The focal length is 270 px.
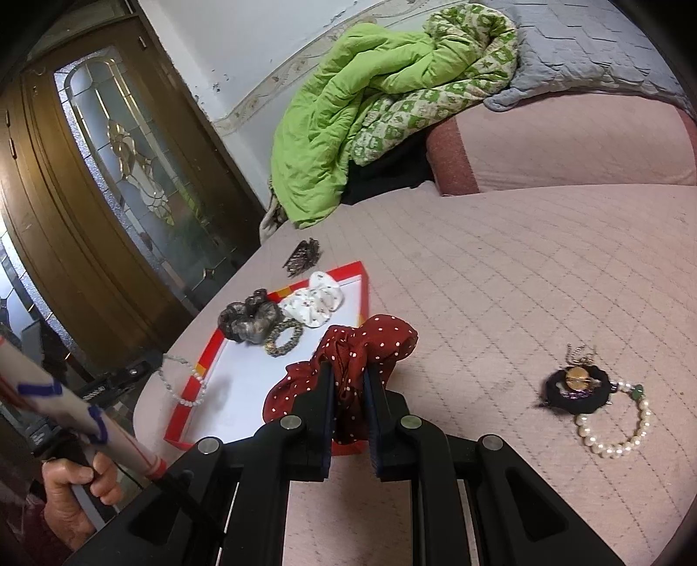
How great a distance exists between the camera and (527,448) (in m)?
0.132

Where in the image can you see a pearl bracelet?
[619,431]

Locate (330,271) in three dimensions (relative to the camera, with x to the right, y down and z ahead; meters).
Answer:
(-0.020, -0.042, 0.390)

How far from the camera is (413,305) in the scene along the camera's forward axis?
11.91 inches

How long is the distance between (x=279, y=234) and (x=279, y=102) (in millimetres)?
590

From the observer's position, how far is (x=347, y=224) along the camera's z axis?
57.9 cm

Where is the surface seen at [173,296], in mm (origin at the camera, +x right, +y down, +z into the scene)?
(-650, -16, 873)

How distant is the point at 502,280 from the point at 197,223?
1.077 meters

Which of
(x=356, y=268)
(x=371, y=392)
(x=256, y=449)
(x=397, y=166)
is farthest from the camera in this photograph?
(x=397, y=166)

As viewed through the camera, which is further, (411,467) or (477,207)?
(477,207)

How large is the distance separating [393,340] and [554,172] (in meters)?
0.527

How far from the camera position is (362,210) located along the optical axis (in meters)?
0.593

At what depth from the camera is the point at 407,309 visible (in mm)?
302

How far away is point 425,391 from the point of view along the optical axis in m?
0.213

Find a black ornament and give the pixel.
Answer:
[575,388]

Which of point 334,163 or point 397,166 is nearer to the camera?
point 397,166

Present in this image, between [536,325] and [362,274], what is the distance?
0.220 m

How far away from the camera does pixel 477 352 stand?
0.710 ft

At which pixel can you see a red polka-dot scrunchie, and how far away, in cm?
(370, 340), 12.9 cm

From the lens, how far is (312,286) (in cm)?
35.8
